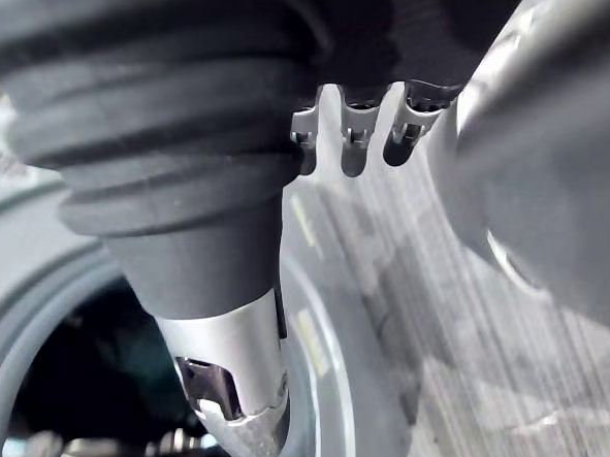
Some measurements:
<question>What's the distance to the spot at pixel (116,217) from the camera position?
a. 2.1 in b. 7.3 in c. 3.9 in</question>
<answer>a</answer>
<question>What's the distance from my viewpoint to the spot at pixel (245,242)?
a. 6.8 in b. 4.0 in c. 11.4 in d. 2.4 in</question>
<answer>d</answer>
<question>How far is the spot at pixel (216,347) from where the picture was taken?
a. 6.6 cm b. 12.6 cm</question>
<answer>a</answer>
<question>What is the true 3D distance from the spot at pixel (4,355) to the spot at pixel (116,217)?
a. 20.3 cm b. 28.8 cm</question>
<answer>a</answer>
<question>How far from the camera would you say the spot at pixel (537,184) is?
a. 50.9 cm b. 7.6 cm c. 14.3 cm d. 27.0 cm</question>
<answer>d</answer>
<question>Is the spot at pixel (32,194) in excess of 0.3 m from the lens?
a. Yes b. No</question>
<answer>b</answer>
